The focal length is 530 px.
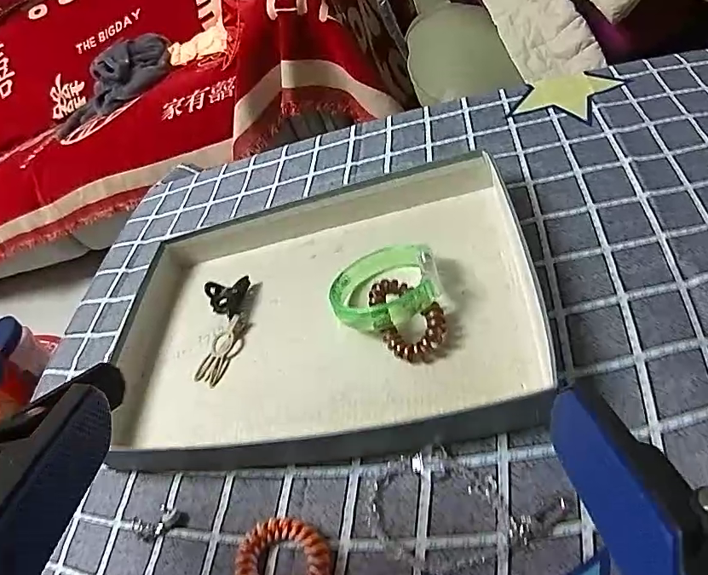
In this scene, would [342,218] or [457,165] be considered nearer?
[457,165]

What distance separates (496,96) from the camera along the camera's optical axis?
478 millimetres

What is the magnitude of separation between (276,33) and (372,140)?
0.560 meters

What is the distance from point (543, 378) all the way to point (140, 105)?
125.0 cm

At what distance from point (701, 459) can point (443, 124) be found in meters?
0.375

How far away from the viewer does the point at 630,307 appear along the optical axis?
0.904 feet

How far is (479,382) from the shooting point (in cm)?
28.1

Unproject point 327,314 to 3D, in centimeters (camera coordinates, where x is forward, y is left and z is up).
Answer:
(35.7, 1.8, -1.9)

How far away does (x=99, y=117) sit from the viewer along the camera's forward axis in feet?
4.334

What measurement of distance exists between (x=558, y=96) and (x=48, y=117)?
1899 mm

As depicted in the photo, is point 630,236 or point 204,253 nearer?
point 630,236

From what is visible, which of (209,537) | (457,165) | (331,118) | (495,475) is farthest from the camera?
(331,118)

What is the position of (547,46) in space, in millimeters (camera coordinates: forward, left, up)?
(615, -264, 316)

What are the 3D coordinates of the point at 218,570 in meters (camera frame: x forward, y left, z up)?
(0.252, 0.072, -0.157)

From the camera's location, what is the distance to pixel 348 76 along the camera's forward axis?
37.60 inches

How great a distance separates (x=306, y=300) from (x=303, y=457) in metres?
0.131

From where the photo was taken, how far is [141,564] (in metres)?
0.267

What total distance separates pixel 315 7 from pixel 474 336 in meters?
0.813

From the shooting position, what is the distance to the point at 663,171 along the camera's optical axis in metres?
0.336

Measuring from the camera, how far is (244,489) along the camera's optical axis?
28.6cm

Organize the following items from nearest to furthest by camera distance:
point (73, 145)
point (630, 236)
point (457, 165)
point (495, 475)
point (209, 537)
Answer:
1. point (495, 475)
2. point (209, 537)
3. point (630, 236)
4. point (457, 165)
5. point (73, 145)

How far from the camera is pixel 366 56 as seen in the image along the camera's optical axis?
37.05 inches

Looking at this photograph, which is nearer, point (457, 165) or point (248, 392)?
point (248, 392)
